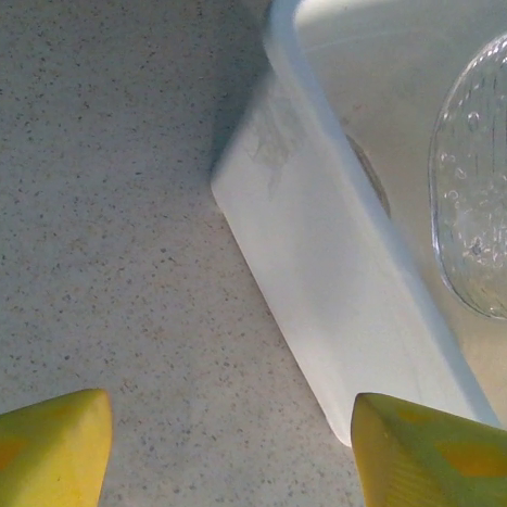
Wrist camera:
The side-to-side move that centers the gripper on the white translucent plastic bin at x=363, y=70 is 10.7 centimetres right.
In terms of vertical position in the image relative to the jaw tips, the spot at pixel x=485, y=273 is further up.
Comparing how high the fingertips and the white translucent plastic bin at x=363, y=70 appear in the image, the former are lower.
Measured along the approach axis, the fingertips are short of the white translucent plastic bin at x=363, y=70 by 31.3 centimetres.
